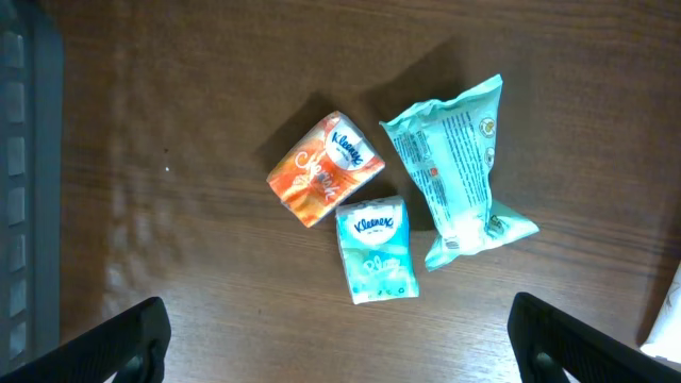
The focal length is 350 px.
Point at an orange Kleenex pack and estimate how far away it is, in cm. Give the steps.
Position in the image: (332, 161)
Opposite edges: (282, 201), (363, 135)
Apparent span = √((363 − 282)² + (201 − 135)²) = 104 px
Physical span ≈ 7.7 cm
Depth = focal length × physical span ÷ apparent span = 350 × 7.7 ÷ 104 = 25.9 cm
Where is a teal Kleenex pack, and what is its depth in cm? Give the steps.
Position in the image: (372, 221)
Opposite edges: (368, 201), (383, 299)
Apparent span = √((383 − 368)² + (299 − 201)²) = 99 px
Physical span ≈ 7.5 cm
Depth = focal length × physical span ÷ apparent span = 350 × 7.5 ÷ 99 = 26.5 cm
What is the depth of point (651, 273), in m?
0.27
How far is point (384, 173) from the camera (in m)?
0.27
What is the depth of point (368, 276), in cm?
25.8
